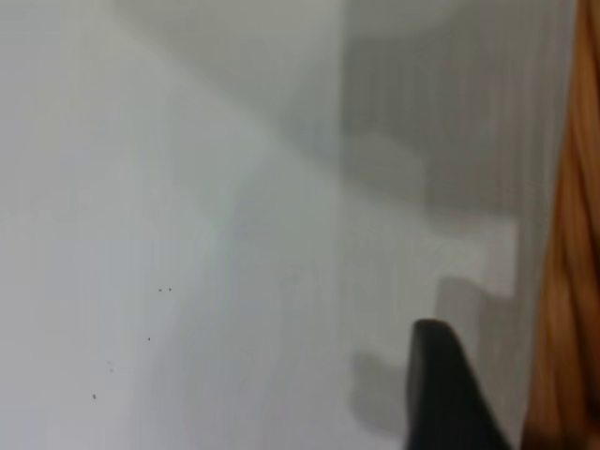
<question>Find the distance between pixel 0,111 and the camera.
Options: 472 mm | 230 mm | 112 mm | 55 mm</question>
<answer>230 mm</answer>
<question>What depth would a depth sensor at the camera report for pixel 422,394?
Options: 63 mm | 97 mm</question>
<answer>97 mm</answer>
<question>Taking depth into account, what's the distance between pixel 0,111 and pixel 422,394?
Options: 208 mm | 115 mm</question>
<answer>208 mm</answer>
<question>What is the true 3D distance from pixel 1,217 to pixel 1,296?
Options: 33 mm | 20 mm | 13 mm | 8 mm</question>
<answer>33 mm</answer>
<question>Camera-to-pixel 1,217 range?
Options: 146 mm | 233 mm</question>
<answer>233 mm</answer>
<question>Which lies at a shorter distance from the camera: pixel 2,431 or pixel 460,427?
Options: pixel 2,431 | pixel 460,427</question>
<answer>pixel 460,427</answer>
